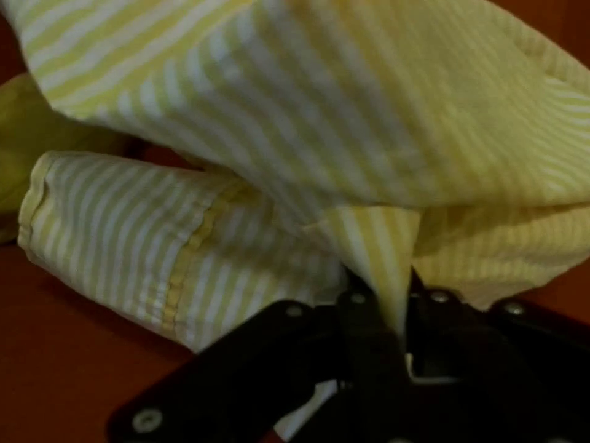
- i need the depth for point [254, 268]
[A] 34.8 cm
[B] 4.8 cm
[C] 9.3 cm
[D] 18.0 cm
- D
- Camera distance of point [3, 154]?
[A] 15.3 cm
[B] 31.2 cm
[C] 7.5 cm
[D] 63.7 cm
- B
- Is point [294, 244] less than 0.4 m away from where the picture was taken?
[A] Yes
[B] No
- A
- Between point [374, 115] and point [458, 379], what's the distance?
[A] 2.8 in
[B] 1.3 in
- A
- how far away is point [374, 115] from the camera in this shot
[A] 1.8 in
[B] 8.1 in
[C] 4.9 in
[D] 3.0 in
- C
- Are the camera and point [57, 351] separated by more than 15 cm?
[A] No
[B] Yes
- B
